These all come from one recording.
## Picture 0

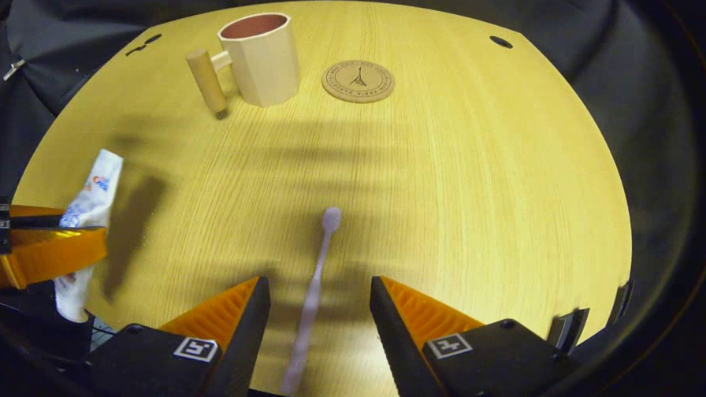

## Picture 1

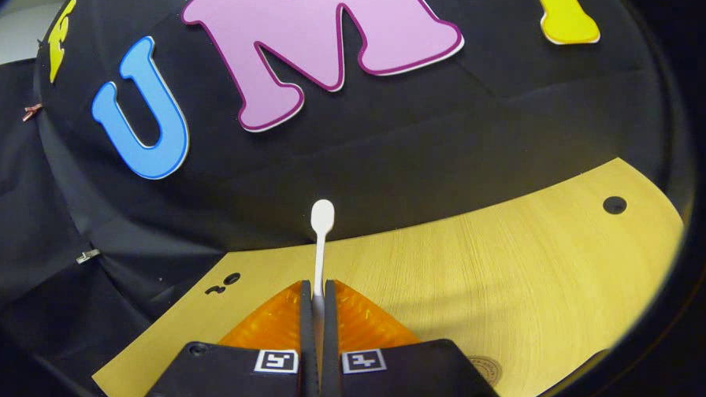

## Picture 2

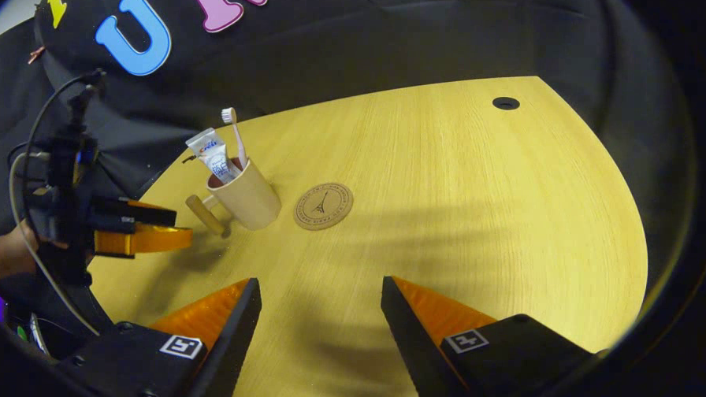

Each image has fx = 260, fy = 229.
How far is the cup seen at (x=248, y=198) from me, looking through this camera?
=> approximately 12.8 inches
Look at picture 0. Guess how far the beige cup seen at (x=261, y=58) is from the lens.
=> approximately 7.9 inches
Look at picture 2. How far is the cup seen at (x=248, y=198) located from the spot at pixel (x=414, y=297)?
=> approximately 10.8 inches
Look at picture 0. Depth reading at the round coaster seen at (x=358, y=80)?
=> approximately 11.1 inches
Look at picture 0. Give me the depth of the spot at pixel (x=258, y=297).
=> approximately 4.7 inches
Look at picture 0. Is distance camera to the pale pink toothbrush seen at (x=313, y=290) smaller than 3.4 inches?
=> no
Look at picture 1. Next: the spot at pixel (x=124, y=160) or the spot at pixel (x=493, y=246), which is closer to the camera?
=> the spot at pixel (x=493, y=246)
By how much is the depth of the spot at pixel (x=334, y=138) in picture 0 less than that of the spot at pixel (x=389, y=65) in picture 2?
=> 9.9 inches
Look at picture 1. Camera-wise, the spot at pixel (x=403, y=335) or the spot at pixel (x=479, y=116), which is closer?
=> the spot at pixel (x=403, y=335)
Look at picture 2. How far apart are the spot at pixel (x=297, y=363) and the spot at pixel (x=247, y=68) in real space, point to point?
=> approximately 26.6 inches
